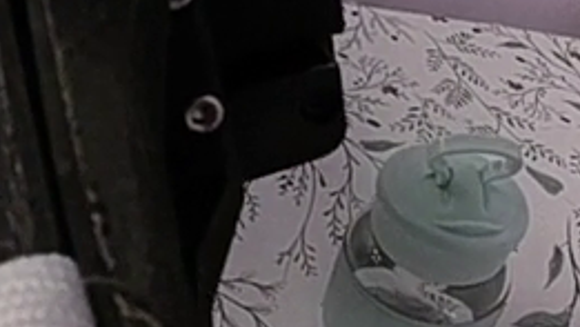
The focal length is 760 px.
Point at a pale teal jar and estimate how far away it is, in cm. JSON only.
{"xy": [414, 299], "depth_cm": 30.1}
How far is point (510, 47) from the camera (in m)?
0.642
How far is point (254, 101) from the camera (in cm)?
13.3
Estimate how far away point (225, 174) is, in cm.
11.5
